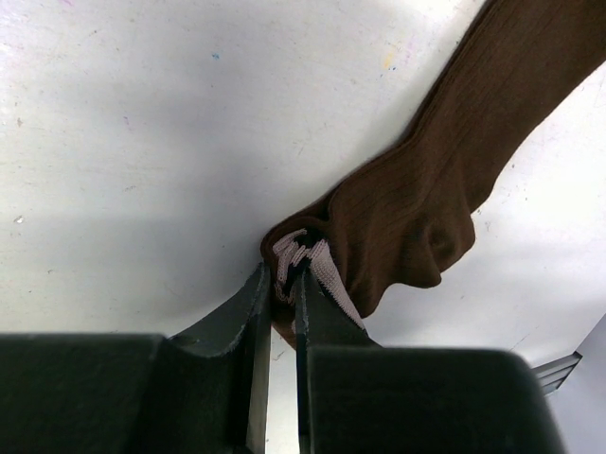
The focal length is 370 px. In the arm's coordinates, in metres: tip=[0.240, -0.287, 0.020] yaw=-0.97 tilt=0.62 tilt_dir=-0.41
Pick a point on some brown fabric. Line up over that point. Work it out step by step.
Brown fabric: at (396, 224)
Spot straight below the gripper: (286, 273)
Error right in the image ≈ 0.061 m
Error up in the image ≈ 0.003 m
Image right, in the arm's axes = (cos(yaw), sin(yaw)) = (cos(-0.97), sin(-0.97)) = (0.565, -0.825)
Image up, in the arm's axes = (-sin(yaw), cos(yaw)) = (0.825, 0.565)
Move = error right × image right + error up × image up = 0.061 × (0.565, -0.825) + 0.003 × (0.825, 0.565) = (0.037, -0.049) m
Goal = tip + move = (0.240, -0.287) + (0.037, -0.049) = (0.277, -0.336) m
Length of the move = √(0.037² + (-0.049)²) = 0.061 m
Already lined up (within 0.02 m)? 0.061 ≥ 0.02, so no
